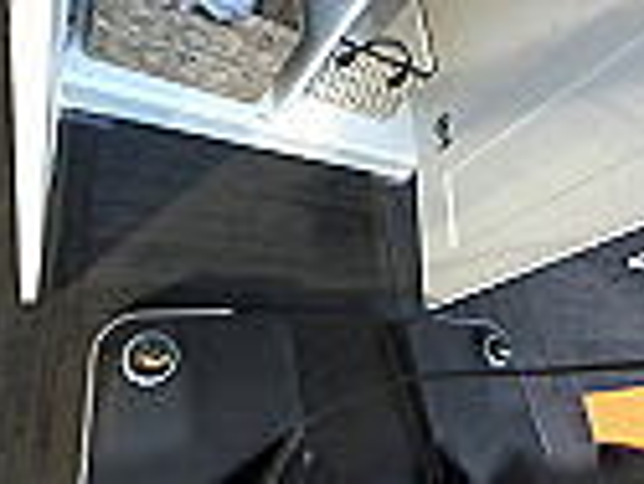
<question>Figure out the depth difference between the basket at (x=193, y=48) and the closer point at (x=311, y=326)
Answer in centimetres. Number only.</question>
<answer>13.9</answer>
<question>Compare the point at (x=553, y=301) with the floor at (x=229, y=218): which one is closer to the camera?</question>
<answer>floor at (x=229, y=218)</answer>
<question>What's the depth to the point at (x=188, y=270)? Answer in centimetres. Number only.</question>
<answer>83.9</answer>
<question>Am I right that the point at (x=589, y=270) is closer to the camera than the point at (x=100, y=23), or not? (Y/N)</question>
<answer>N</answer>
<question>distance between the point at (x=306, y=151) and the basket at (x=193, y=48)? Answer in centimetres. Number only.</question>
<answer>33.7</answer>
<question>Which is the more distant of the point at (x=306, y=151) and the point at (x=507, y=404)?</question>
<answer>point at (x=306, y=151)</answer>
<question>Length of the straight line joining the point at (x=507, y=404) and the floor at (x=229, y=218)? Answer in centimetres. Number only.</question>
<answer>60.2</answer>
